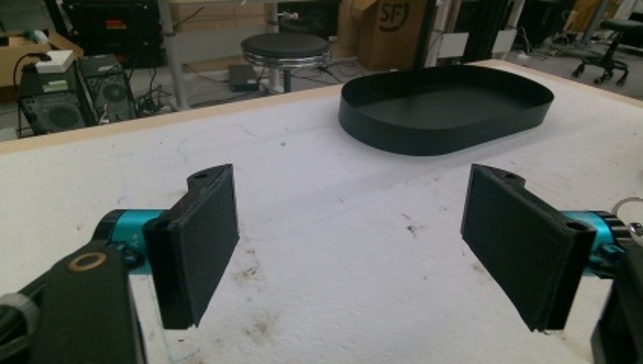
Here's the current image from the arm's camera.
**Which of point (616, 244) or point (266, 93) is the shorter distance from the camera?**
Point (616, 244).

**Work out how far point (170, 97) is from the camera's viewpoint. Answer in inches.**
Approximately 72.8 inches.

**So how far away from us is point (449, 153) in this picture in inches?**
About 13.2 inches.

